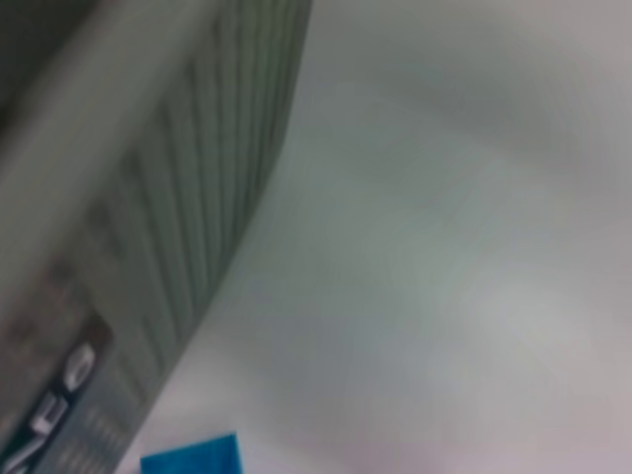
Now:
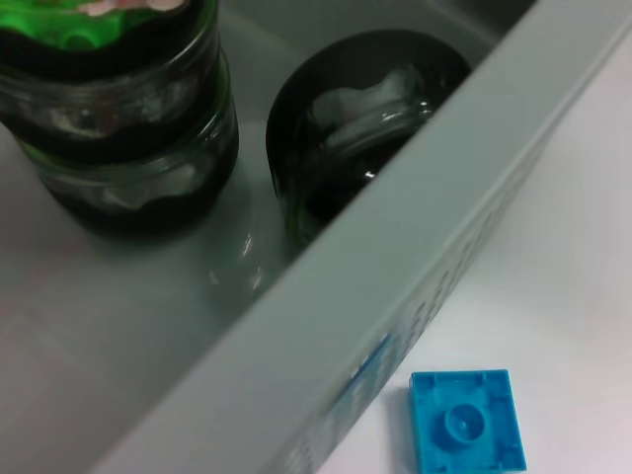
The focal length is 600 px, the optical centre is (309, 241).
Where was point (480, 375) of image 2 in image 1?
[211, 441]
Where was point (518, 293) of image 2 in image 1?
[252, 343]
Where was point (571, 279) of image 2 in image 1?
[300, 320]
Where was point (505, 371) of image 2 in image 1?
[233, 437]
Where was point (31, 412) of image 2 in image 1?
out of view
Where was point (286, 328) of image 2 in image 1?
out of view
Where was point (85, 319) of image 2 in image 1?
out of view
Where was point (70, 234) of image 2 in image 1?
out of view
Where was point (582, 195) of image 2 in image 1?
[308, 233]
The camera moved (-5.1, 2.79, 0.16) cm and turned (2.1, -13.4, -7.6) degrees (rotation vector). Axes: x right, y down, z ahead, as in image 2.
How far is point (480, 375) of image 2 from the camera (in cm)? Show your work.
Match in image 1: (211, 441)
Lens distortion: small
With the camera's turn undone = (211, 441) rotated by (-2.1, 13.4, 7.6) degrees = (325, 457)
Disparity in x = 325 - 480 = -155 px
Pixels from centre = 325 - 309 = 16 px
Depth = (focal length · move right - pixels from centre · move ahead) / disparity = (600 · (-5.1) - 16 · 0.16) / (-155) = (-3060 - 2.56) / (-155) = -3062.56 / (-155) = 19.8 cm
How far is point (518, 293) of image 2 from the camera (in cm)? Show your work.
Match in image 1: (252, 343)
Lens distortion: small
With the camera's turn undone = (252, 343) rotated by (-2.1, 13.4, 7.6) degrees = (378, 367)
Disparity in x = 378 - 518 = -140 px
Pixels from centre = 378 - 309 = 69 px
Depth = (focal length · move right - pixels from centre · move ahead) / disparity = (600 · (-5.1) - 69 · 0.16) / (-140) = (-3060 - 11.04) / (-140) = -3071.04 / (-140) = 21.9 cm
